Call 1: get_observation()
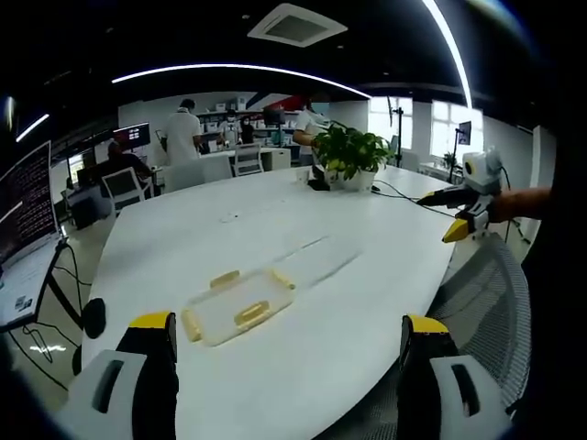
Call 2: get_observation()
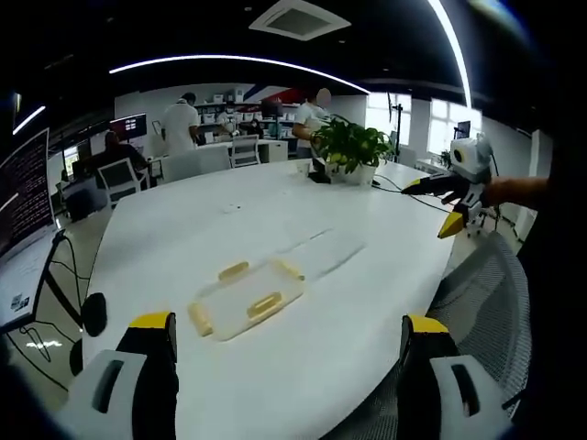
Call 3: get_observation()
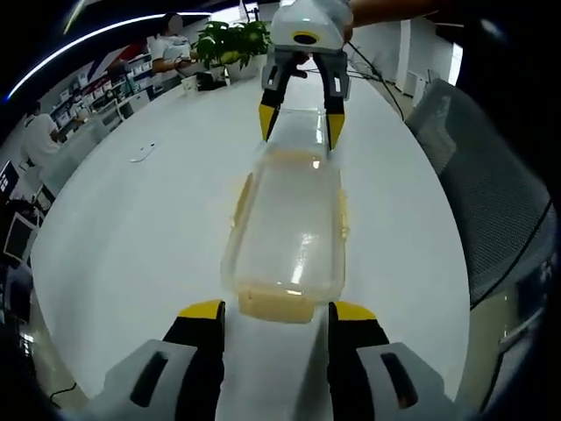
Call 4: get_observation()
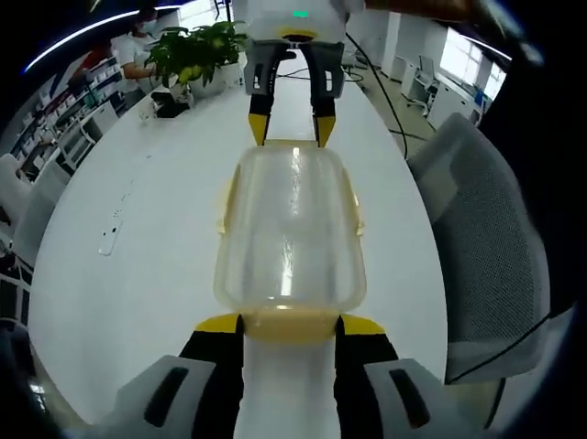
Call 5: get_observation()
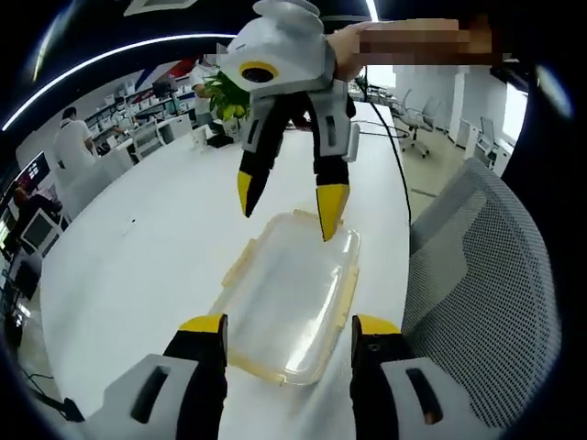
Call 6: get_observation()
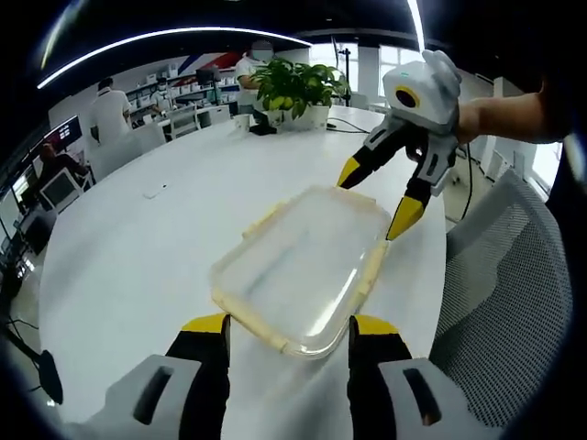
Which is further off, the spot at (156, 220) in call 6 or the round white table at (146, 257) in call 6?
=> the spot at (156, 220) in call 6
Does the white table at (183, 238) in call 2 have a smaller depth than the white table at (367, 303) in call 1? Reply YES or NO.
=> NO
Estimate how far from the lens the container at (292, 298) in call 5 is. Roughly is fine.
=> 228 millimeters
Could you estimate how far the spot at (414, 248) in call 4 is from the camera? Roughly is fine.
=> 250 millimeters
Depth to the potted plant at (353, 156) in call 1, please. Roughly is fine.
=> 794 millimeters
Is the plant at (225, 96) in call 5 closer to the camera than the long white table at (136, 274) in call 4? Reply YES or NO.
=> NO
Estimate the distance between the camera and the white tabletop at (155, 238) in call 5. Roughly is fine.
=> 325 millimeters
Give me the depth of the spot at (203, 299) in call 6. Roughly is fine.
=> 193 millimeters
